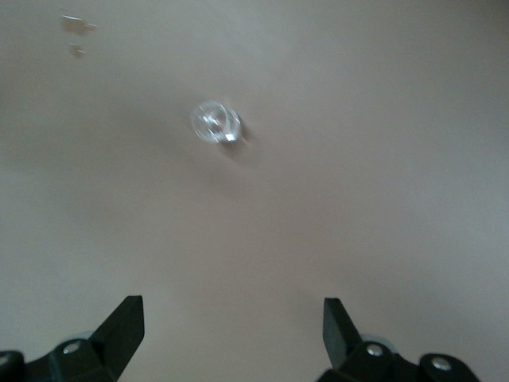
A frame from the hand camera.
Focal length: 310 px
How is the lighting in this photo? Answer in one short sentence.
The lighting is soft and rather dim, with darker corners.
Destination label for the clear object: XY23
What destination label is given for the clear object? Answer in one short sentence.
The destination label is XY23.
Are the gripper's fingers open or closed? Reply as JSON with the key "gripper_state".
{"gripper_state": "open"}
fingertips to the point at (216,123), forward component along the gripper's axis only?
Still 29.3 centimetres.
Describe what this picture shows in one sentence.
A small clear, shiny object sits on a plain pale surface, with two black gripper fingers at the bottom edge and a couple of small shiny brownish marks at the upper left.
